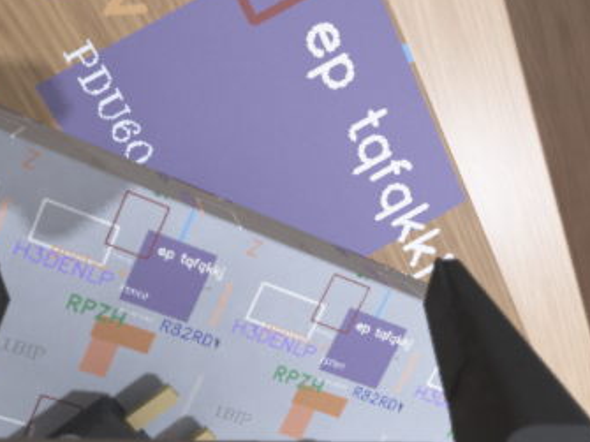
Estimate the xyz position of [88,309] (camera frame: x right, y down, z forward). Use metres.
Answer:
(-0.069, 0.030, 0.216)

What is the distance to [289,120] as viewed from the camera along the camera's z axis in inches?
10.28

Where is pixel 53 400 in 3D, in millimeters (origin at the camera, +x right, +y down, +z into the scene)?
(-83, 62, 221)

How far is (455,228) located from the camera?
0.290m

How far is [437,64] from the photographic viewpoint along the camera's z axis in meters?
0.270

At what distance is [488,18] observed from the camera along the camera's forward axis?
270 millimetres

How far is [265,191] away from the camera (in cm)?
26.6

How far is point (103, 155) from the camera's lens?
0.232m

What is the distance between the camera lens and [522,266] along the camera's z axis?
30.4cm

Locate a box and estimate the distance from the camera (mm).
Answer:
[73, 331], 217 mm

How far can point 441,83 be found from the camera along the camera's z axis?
10.73 inches
